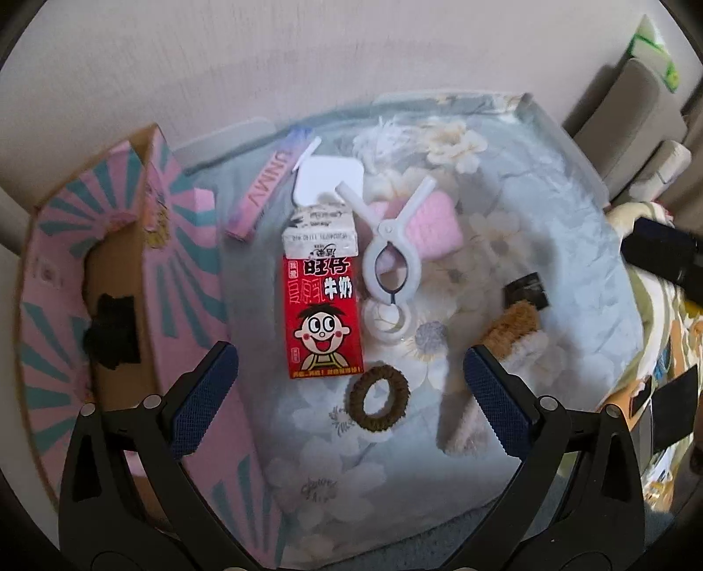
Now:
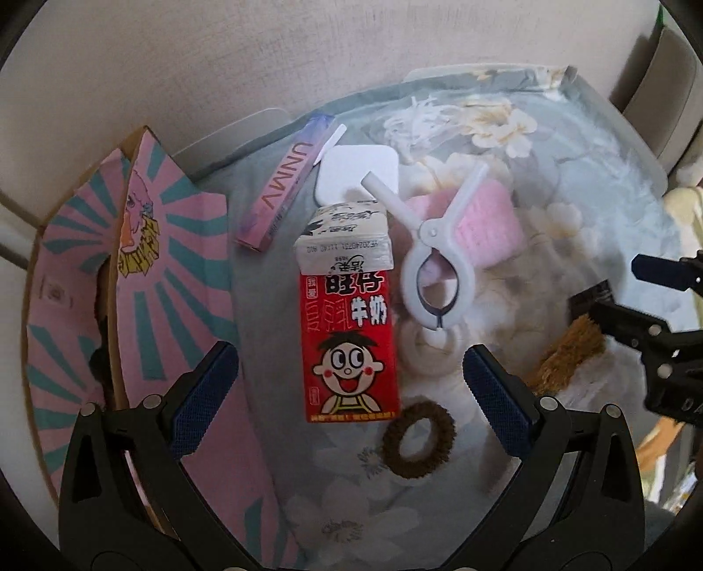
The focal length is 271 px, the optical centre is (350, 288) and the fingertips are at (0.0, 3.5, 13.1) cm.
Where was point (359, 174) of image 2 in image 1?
[331, 181]
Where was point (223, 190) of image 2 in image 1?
[212, 187]
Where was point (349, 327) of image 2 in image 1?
[323, 300]
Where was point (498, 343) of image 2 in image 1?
[442, 320]
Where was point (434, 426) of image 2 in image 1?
[391, 386]
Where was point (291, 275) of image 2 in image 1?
[273, 261]
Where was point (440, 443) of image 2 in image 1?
[397, 400]
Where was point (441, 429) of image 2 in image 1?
[397, 388]
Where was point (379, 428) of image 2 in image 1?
[346, 388]
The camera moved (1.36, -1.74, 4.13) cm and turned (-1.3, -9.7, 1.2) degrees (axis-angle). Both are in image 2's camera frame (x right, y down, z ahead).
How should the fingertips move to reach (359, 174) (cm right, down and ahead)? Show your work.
Same point in image 1: (331, 181)
Lens distortion: too large to triangulate
Estimated depth ≈ 20.2 cm
Right of the camera ≈ 0.7 cm
Down from the camera ≈ -9.0 cm
Offset = (right, down, depth) - fingertips = (0.7, -9.0, 20.2) - (0.0, 3.5, 13.1) = (0.7, -12.5, 7.1) cm
Would the fingertips close on that exact spot? no
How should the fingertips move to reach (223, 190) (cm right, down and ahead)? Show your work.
Same point in image 1: (212, 187)
Lens distortion: too large to triangulate
Estimated depth ≈ 22.9 cm
Right of the camera ≈ -12.3 cm
Down from the camera ≈ -9.4 cm
Offset = (right, down, depth) - fingertips = (-12.3, -9.4, 22.9) - (0.0, 3.5, 13.1) = (-12.3, -12.9, 9.8) cm
Would the fingertips close on that exact spot? no
